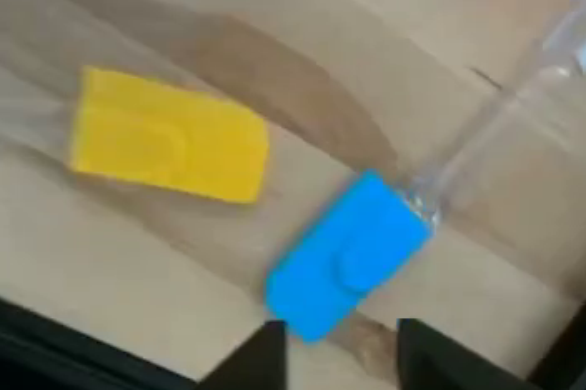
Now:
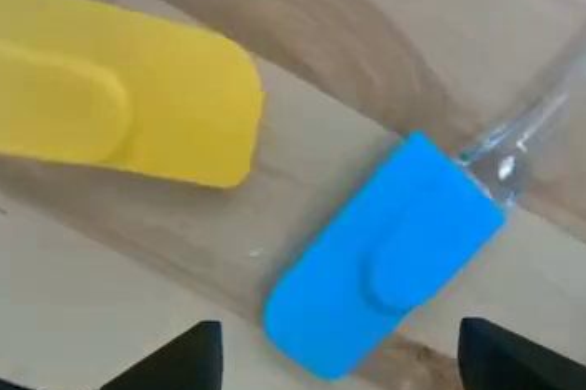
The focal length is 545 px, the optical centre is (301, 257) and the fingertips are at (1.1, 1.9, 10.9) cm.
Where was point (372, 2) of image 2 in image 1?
[340, 88]
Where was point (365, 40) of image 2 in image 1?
[335, 111]
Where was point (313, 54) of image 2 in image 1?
[302, 119]
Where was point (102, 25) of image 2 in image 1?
[175, 101]
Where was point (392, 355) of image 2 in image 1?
[354, 329]
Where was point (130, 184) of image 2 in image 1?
[180, 201]
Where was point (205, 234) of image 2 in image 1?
[226, 235]
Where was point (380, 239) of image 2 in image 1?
[346, 243]
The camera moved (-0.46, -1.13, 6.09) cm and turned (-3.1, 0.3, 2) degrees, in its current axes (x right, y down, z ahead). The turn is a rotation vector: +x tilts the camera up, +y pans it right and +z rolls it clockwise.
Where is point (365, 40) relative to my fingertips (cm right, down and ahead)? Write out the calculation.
Match in image 1: (335, 111)
Lens distortion: small
Without the rotation = (335, 111) rotated by (3.1, -0.3, -2) degrees = (327, 78)
Parallax in x = 327 − 365 = -38 px
Pixels from centre = 327 − 301 = 26 px
Depth = (focal length × move right − pixels from centre × move ahead) ÷ parallax = (545 × (-0.46) − 26 × 6.09) ÷ (-38) = (-250.7 − 158.34) ÷ (-38) = -409.04 ÷ (-38) = 10.8 cm
Right of the camera = (x − centre x) × depth ÷ focal length = (365 − 301) × 10.8 ÷ 545 = 1.3 cm
Down from the camera = (y − centre y) × depth ÷ focal length = (40 − 257) × 10.8 ÷ 545 = -4.3 cm
Offset = (right, down, depth) − fingertips = (1.3, -4.3, 10.8) − (1.1, 1.9, 10.9) = (0.2, -6.2, -0.1) cm
If I closed now, would that point be between the fingertips? no
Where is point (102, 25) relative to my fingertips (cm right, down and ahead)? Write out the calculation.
Match in image 1: (175, 101)
Lens distortion: small
Without the rotation = (175, 101) rotated by (3.1, -0.3, -2) degrees = (164, 73)
Parallax in x = 164 − 102 = 62 px
Pixels from centre = 164 − 301 = -137 px
Depth = (focal length × move right − pixels from centre × move ahead) ÷ parallax = (545 × (-0.46) − (-137) × 6.09) ÷ 62 = (-250.7 − (-834.33)) ÷ 62 = 583.63 ÷ 62 = 9.4 cm
Right of the camera = (x − centre x) × depth ÷ focal length = (102 − 301) × 9.4 ÷ 545 = -3.4 cm
Down from the camera = (y − centre y) × depth ÷ focal length = (25 − 257) × 9.4 ÷ 545 = -4.0 cm
Offset = (right, down, depth) − fingertips = (-3.4, -4.0, 9.4) − (1.1, 1.9, 10.9) = (-4.5, -5.9, -1.5) cm
If I closed now, would that point be between the fingertips? no
